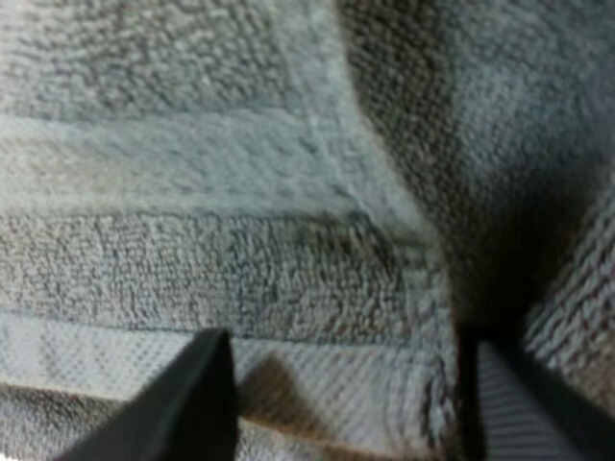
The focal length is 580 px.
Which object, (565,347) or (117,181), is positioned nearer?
(565,347)

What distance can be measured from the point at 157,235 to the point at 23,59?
1.80 inches

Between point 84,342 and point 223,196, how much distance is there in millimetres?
56

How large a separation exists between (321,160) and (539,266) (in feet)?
0.147

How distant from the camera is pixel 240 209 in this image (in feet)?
0.408

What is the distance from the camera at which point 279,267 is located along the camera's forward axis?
0.403 feet

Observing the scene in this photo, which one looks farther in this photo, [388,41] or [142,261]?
[142,261]

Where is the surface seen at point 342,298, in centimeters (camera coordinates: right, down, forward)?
(0.6, 1.2, 12.0)

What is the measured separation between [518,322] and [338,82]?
0.056 meters

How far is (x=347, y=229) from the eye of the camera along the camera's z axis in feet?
0.383

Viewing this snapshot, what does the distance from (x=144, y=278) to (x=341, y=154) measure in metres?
0.058

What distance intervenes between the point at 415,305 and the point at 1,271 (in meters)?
0.101

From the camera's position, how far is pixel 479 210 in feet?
0.350

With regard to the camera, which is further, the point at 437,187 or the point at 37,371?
the point at 37,371

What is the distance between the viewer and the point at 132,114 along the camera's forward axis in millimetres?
124

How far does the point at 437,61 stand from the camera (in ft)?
0.341

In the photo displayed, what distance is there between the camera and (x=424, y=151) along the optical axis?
108 mm

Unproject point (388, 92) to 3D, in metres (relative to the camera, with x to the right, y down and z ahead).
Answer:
(0.014, -0.027, 0.107)

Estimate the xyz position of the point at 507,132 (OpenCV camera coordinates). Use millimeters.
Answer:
(34, -19, 103)

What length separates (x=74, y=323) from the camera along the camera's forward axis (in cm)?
14.7

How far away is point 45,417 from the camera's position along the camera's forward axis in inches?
6.11
